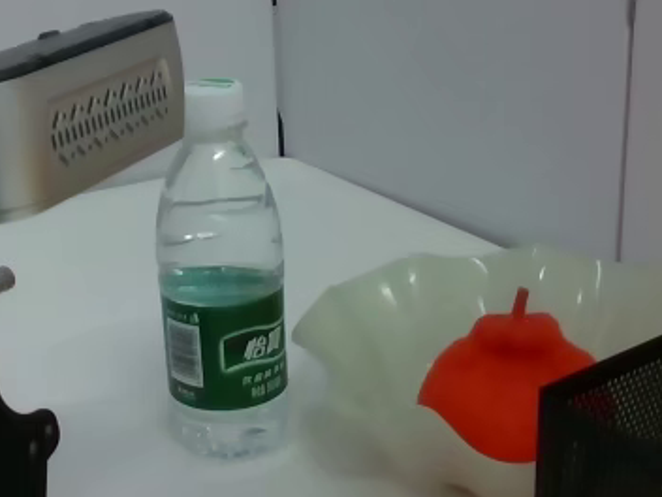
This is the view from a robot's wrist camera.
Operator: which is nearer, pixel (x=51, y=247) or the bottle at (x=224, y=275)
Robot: The bottle at (x=224, y=275) is closest.
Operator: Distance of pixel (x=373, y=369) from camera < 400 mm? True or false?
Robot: false
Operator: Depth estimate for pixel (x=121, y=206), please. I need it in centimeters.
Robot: Looks like 93.4 cm.
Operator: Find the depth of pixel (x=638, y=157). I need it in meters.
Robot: 0.693 m.
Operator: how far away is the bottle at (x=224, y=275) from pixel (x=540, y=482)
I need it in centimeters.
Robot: Roughly 18.8 cm in a straight line.
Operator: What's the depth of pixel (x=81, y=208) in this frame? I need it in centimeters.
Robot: Around 93.2 cm.
